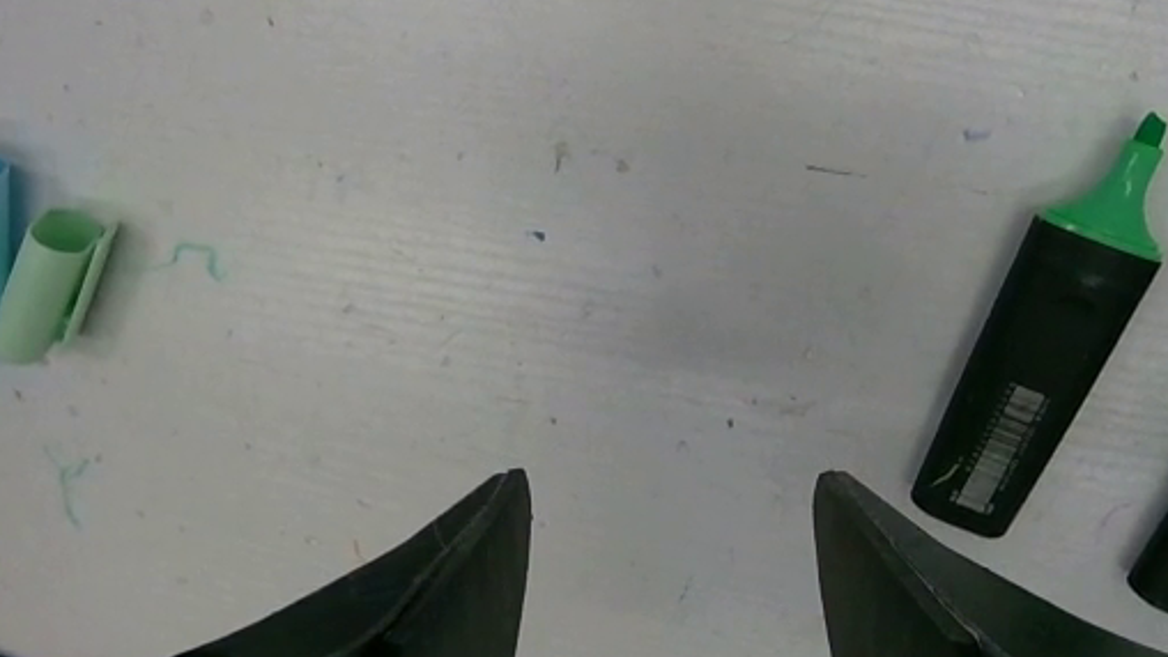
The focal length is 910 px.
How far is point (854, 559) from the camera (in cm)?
11.4
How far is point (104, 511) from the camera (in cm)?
27.1
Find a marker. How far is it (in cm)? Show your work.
Pixel: (1086, 263)
Edge pixels: (942, 517), (1163, 125)
Span in the image = √((1163 − 942)² + (517 − 125)²) = 450 px
Actual span ≈ 9.7 cm
Depth = focal length × actual span / span in the image = 910 × 9.7 / 450 = 19.6 cm
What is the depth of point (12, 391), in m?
0.265
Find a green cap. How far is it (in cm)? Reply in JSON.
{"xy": [1107, 214], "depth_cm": 18.4}
